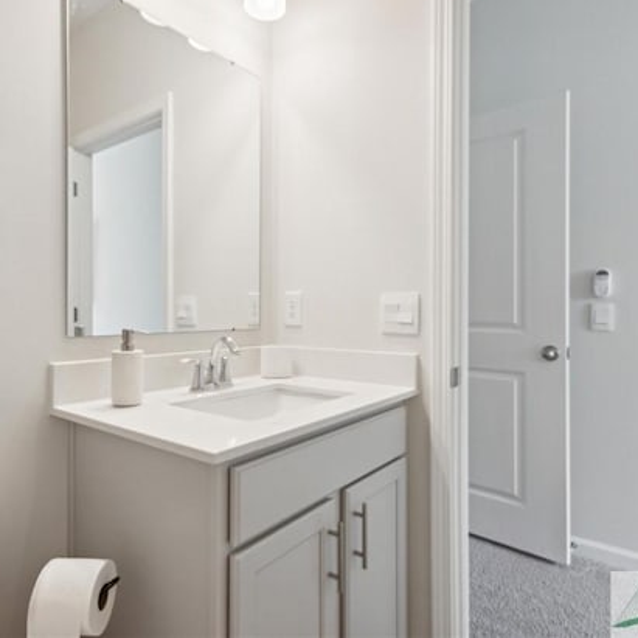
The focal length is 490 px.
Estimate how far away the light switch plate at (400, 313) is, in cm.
141.2
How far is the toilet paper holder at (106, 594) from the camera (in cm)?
93.5
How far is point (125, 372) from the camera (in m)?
1.152
